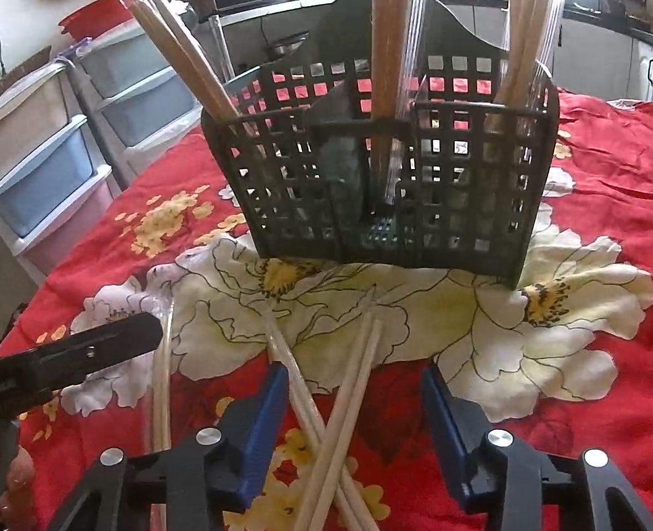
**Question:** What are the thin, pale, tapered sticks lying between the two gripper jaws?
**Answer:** Chopsticks

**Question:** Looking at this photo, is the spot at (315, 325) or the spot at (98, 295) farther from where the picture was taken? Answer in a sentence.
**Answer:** Of the spot at (315, 325) and the spot at (98, 295), the one farther from the camera is the spot at (98, 295).

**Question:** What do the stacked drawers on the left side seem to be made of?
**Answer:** Plastic

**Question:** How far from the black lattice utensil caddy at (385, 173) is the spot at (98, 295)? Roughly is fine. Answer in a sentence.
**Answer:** The spot at (98, 295) and the black lattice utensil caddy at (385, 173) sit about 241 millimetres from each other.

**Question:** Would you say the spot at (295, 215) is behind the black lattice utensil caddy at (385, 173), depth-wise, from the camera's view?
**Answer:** Yes.

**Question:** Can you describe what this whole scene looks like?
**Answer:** A gripper with dark jaws reaches over a red cloth printed with large cream flowers, where several pale wooden sticks lie loose. Behind them is a black lattice basket with divided sections holding more sticks, some in clear wrapping. Stacked drawers stand to the left, and there are grey cabinets in the background.

